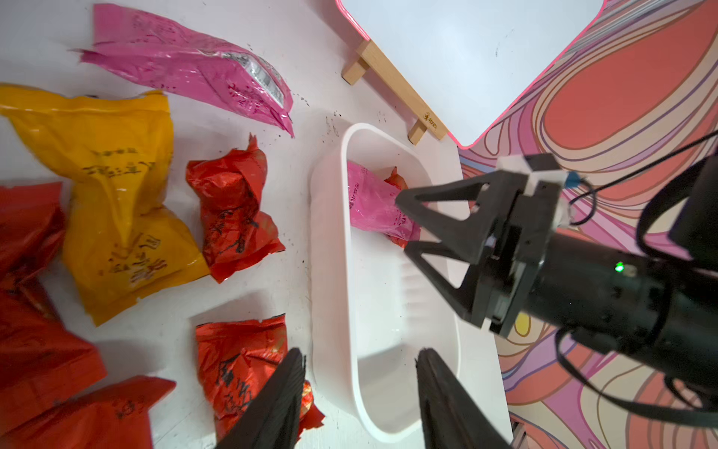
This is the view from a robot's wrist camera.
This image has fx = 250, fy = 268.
From the end effector fingertips to the white storage box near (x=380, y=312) it is 7.8 inches.
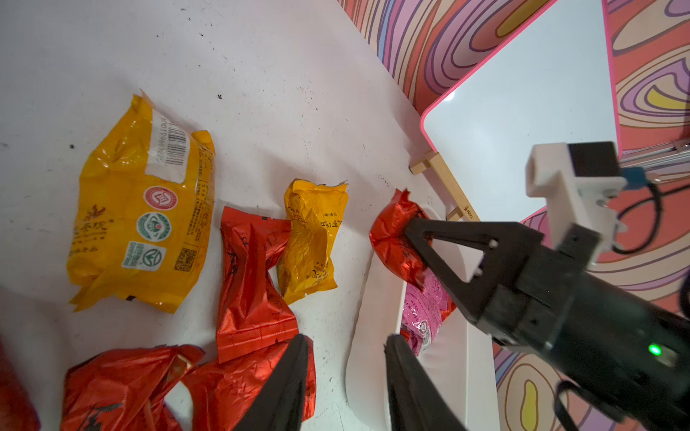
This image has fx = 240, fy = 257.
From the end effector fingertips to the red tea bag near (x=394, y=249) it is 4.3 inches.
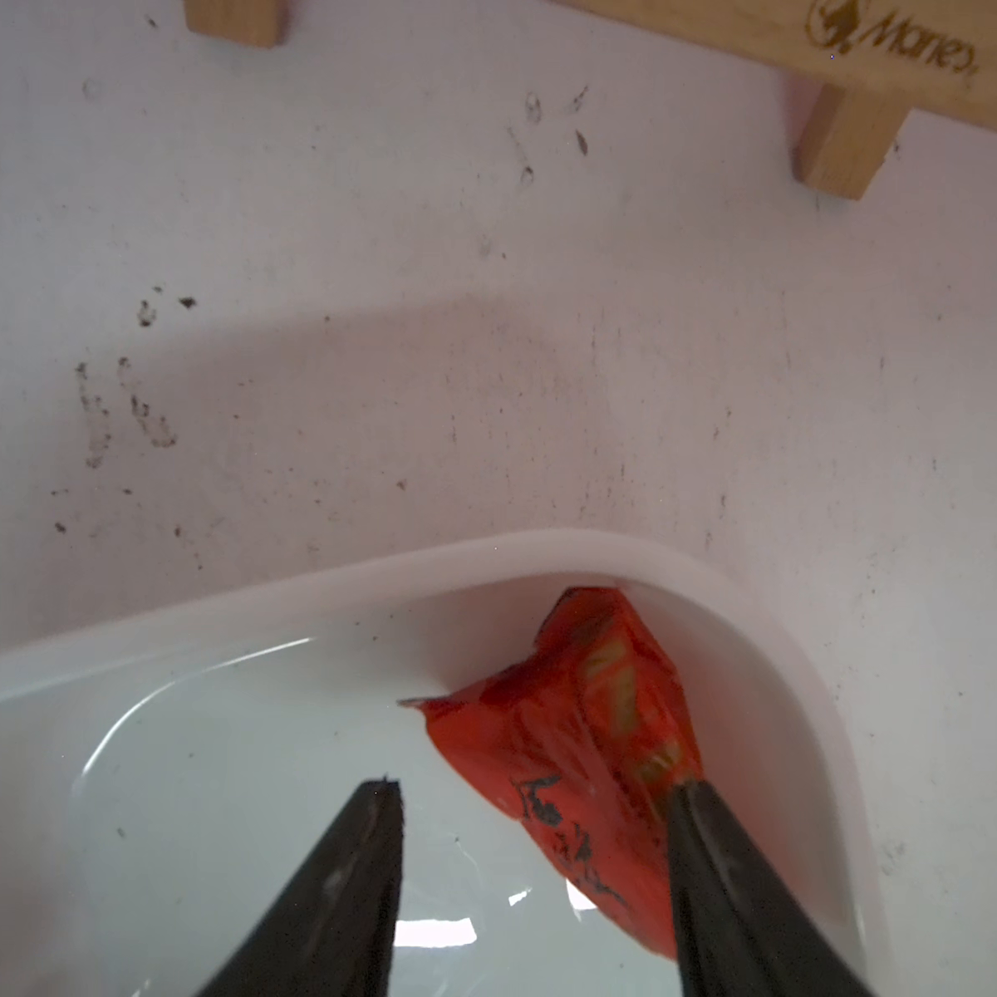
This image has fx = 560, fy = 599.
From the end effector fingertips to the red bag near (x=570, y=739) it is 0.5 inches.
